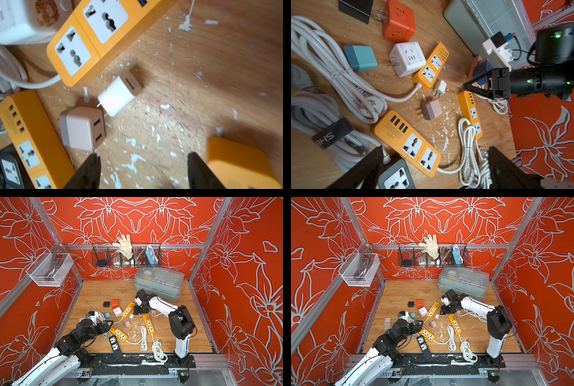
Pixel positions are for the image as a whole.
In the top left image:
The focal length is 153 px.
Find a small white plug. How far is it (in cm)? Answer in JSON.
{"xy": [119, 93], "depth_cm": 14.3}
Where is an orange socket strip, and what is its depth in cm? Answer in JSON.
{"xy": [118, 9], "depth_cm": 12.5}
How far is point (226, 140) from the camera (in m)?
0.138
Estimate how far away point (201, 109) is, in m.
0.143
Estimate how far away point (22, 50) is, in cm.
22.4
